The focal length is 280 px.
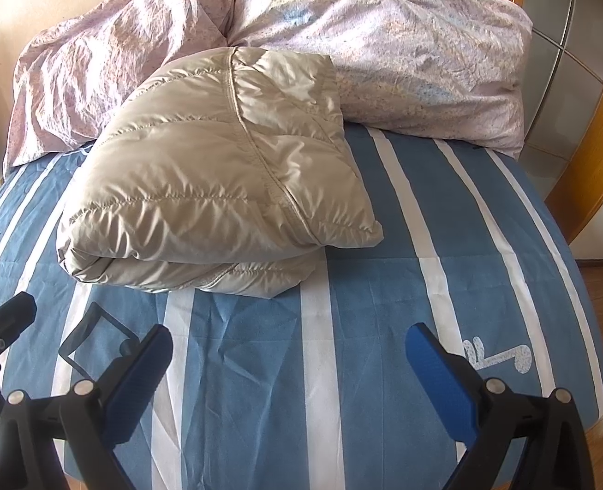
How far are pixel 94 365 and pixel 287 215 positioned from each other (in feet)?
0.775

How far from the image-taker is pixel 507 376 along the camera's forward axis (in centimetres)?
21.1

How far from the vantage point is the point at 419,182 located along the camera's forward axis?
37.7cm

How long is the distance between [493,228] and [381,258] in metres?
0.193

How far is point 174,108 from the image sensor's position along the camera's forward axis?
0.220 m

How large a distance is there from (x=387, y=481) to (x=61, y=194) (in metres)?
0.587

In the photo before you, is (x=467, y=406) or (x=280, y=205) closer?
(x=467, y=406)

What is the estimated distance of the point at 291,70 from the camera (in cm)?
26.5

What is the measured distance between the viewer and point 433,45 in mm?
333

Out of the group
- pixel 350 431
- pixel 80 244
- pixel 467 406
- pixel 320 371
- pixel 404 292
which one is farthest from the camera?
pixel 404 292

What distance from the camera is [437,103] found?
0.391 meters

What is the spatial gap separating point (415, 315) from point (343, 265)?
0.295ft

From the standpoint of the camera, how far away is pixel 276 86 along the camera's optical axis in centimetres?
26.2

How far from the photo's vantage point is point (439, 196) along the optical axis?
36.1 cm

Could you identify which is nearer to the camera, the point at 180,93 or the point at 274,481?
the point at 274,481

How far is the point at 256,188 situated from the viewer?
195mm

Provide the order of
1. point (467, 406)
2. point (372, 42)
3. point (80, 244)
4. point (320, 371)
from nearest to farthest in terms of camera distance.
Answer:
1. point (467, 406)
2. point (80, 244)
3. point (320, 371)
4. point (372, 42)

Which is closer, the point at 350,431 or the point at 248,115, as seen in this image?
the point at 350,431

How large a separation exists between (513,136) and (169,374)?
68.9 centimetres

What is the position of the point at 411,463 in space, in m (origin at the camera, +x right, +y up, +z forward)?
(0.095, -0.181, 0.170)

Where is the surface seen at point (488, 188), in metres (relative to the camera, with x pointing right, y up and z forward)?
(0.309, 0.093, 0.385)

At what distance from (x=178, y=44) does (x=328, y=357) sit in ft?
1.638

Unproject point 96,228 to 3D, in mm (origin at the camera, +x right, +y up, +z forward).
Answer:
(-141, 12, 157)
